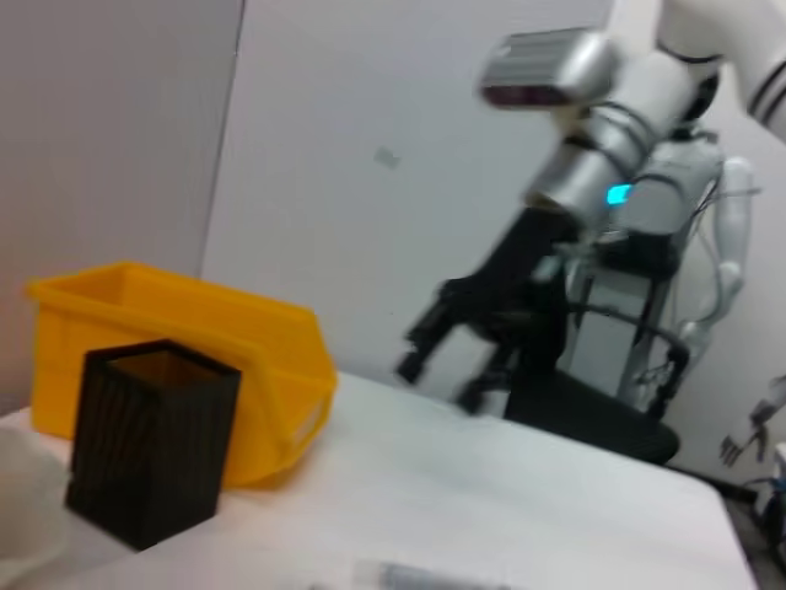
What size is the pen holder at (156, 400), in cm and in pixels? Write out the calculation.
True span ≈ 14.0 cm
Edge pixels: (131, 545), (168, 340)
Span in pixels = √((168 − 131)² + (545 − 340)²) = 208 px
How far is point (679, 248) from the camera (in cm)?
240.7
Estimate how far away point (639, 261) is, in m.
2.451
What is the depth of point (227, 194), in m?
0.918
